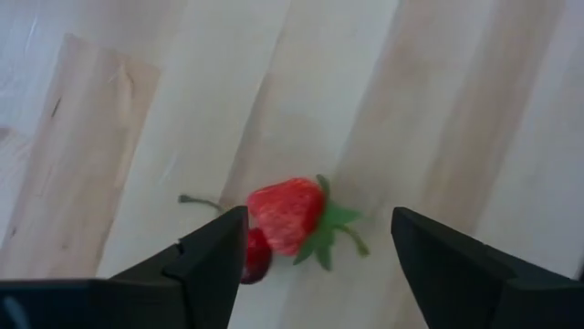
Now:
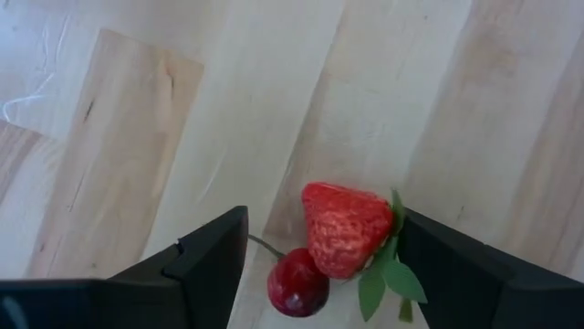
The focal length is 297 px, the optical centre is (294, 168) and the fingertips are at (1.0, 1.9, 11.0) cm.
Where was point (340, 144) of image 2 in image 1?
[280, 140]
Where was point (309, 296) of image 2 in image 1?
[255, 267]
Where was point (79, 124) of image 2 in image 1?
[47, 121]
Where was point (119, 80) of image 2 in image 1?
[84, 82]
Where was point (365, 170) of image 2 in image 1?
[302, 160]
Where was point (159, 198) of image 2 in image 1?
[122, 187]
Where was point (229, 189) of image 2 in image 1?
[184, 178]
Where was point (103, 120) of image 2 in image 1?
[69, 117]
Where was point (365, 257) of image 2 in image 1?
[304, 232]
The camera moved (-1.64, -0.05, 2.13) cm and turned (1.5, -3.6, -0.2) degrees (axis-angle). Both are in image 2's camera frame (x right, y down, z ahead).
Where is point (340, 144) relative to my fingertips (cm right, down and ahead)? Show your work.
Same point in image 1: (280, 140)
Lens distortion: small
Corrected for the turn = (280, 140) rotated by (-1.5, 3.6, 0.2) degrees = (299, 148)
Shift in x = 299 - 340 = -41 px
Pixels from centre = 299 - 294 = 5 px
Depth = (focal length * move right - pixels from centre * move ahead) / shift = (297 * (-1.64) - 5 * 2.13) / (-41) = (-487.08 - 10.65) / (-41) = -497.73 / (-41) = 12.1 cm
Right of the camera = (x - centre x) * depth / focal length = (340 - 294) * 12.1 / 297 = 1.9 cm
Down from the camera = (y - centre y) * depth / focal length = (144 - 168) * 12.1 / 297 = -1.0 cm
Offset = (right, down, depth) - fingertips = (1.9, -1.0, 12.1) - (1.0, 1.9, 11.0) = (0.9, -2.9, 1.1) cm
Would closing now pinch that exact spot? no
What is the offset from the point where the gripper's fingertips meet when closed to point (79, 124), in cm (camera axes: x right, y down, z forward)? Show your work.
Same point in image 1: (47, 121)
Lens distortion: small
Corrected for the turn = (47, 121) rotated by (-1.5, 3.6, 0.2) degrees = (78, 130)
Shift in y = 130 - 124 = 6 px, too small to triangulate
Depth ~ 12.0 cm
Right of the camera = (x - centre x) * depth / focal length = (79 - 294) * 12.0 / 297 = -8.7 cm
Down from the camera = (y - centre y) * depth / focal length = (124 - 168) * 12.0 / 297 = -1.8 cm
Offset = (right, down, depth) - fingertips = (-8.7, -1.8, 12.0) - (1.0, 1.9, 11.0) = (-9.7, -3.7, 1.0) cm
Would closing now pinch that exact spot? no
